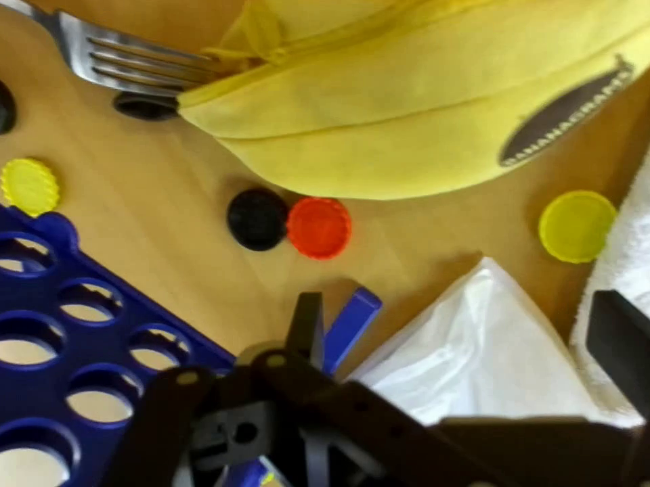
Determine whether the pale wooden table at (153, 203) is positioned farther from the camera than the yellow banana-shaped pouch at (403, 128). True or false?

True.

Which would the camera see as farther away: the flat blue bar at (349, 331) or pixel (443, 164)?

The flat blue bar at (349, 331) is farther.

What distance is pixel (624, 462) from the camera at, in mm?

Estimated at 76 millimetres.

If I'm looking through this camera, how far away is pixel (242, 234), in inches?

Around 10 inches.

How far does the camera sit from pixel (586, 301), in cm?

It's about 21 centimetres away.

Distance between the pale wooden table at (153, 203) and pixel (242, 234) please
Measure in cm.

Just about 6 centimetres.

